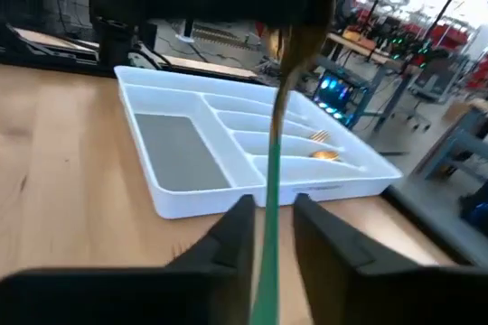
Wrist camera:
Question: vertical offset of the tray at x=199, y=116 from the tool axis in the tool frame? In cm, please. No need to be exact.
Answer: Down by 4 cm.

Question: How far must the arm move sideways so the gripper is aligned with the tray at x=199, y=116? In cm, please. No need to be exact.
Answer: Left by 8 cm.

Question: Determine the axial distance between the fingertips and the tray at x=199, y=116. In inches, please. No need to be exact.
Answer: About 15 in.

